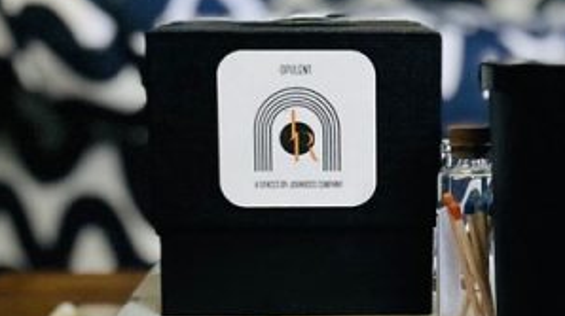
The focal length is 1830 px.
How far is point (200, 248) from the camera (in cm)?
65.4
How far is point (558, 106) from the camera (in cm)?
59.2
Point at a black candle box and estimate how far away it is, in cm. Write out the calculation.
Pixel: (294, 163)
Edges: (258, 19), (332, 315)
Size in the image = √((332 − 258)² + (315 − 19)²) = 305 px
Physical size ≈ 10.7 cm
Distance = focal length × physical size / size in the image = 1830 × 10.7 / 305 = 64.2 cm
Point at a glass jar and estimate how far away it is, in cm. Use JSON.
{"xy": [465, 233], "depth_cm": 64.9}
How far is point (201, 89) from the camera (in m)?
0.63
